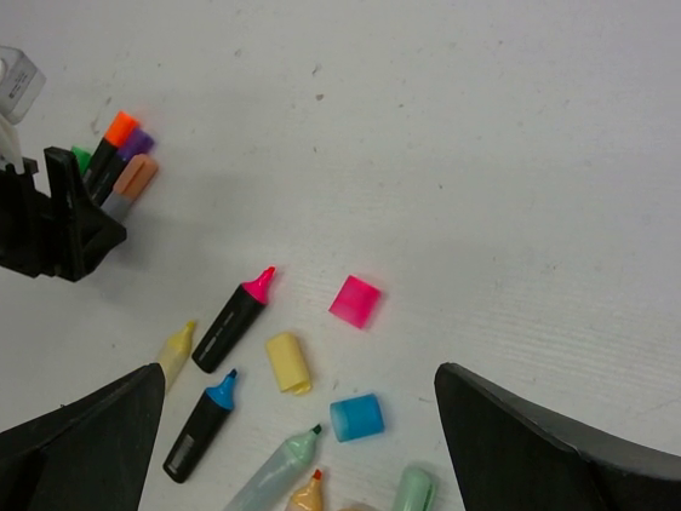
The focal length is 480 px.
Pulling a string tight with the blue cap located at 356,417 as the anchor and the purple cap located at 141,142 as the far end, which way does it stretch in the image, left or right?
Left.

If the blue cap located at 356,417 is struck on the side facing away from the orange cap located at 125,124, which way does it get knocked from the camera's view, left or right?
Left.

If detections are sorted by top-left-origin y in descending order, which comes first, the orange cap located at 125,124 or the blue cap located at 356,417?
The blue cap.

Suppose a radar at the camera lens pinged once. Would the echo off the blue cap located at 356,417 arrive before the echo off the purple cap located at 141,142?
Yes.

